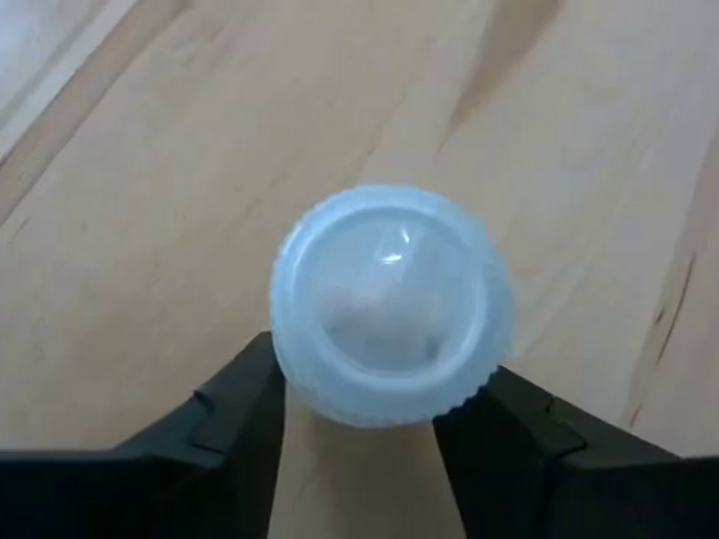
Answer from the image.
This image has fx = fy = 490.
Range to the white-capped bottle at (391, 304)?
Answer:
0.077m.
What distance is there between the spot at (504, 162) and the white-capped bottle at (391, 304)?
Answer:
0.101m.
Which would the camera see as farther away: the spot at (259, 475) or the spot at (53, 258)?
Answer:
The spot at (53, 258).
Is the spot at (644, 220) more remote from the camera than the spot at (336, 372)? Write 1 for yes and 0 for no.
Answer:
1
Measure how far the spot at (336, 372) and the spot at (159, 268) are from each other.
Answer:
0.084m.
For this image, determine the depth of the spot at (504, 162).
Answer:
0.160m.
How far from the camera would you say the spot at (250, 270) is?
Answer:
0.139m.
